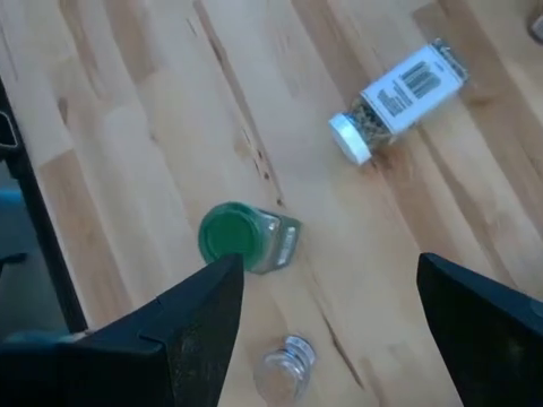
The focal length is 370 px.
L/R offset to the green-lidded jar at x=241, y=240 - Left: 5 cm
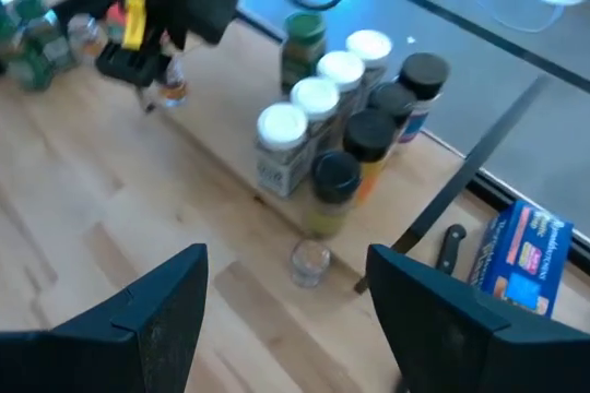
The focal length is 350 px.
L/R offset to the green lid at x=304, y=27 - Right: 4 cm
